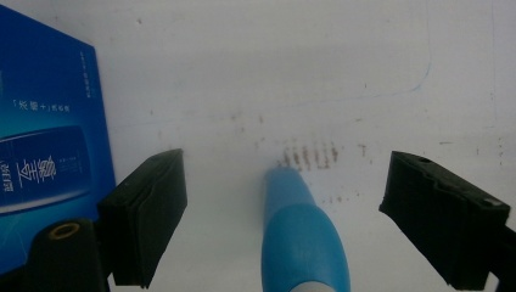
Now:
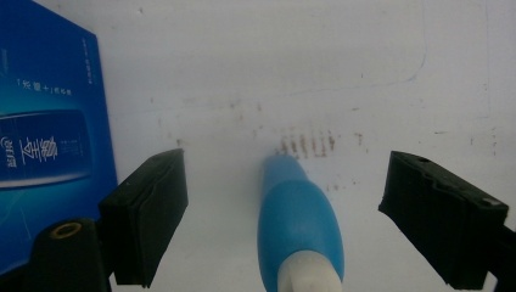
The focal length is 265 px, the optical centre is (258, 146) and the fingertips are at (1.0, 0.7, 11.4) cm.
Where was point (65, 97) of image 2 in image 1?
[62, 114]
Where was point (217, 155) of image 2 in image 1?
[218, 167]
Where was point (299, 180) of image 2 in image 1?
[304, 203]
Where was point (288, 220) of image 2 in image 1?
[293, 249]
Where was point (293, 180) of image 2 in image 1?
[298, 204]
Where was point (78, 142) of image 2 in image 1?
[77, 159]
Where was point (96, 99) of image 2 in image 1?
[95, 113]
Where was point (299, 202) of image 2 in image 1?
[304, 229]
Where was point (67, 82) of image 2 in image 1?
[65, 97]
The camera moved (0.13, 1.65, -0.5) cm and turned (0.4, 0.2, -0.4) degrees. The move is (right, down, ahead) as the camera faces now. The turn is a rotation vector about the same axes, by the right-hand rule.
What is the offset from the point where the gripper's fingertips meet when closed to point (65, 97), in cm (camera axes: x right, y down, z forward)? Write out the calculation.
Same point in image 1: (62, 114)
Lens distortion: small
With the camera's turn undone = (62, 114) rotated by (-0.4, -0.2, 0.4) degrees = (61, 114)
Shift in y = 114 - 97 = 17 px
Pixels from centre = 114 - 146 = -32 px
Depth = (focal length · move down - pixels from centre · move ahead) / shift = (265 · 1.65 - (-32) · (-0.5)) / 17 = (437.25 - 16) / 17 = 421.25 / 17 = 24.8 cm
Right of the camera ≈ -18.3 cm
Down from the camera ≈ -4.6 cm
Offset = (right, down, depth) - fingertips = (-18.3, -4.6, 24.8) - (1.0, 0.7, 11.4) = (-19.3, -5.3, 13.4) cm
Between the fingers? no
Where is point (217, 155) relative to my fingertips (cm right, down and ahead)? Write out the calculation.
Same point in image 1: (218, 167)
Lens distortion: small
With the camera's turn undone = (218, 167) rotated by (-0.4, -0.2, 0.4) degrees = (217, 169)
Shift in y = 169 - 155 = 14 px
Pixels from centre = 169 - 146 = 23 px
Depth = (focal length · move down - pixels from centre · move ahead) / shift = (265 · 1.65 - 23 · (-0.5)) / 14 = (437.25 - (-11.5)) / 14 = 448.75 / 14 = 32.1 cm
Right of the camera = (x - centre x) · depth / focal length = (217 - 258) · 32.1 / 265 = -5.0 cm
Down from the camera = (y - centre y) · depth / focal length = (155 - 146) · 32.1 / 265 = 1.1 cm
Offset = (right, down, depth) - fingertips = (-5.0, 1.1, 32.1) - (1.0, 0.7, 11.4) = (-6.0, 0.4, 20.7) cm
Between the fingers? no
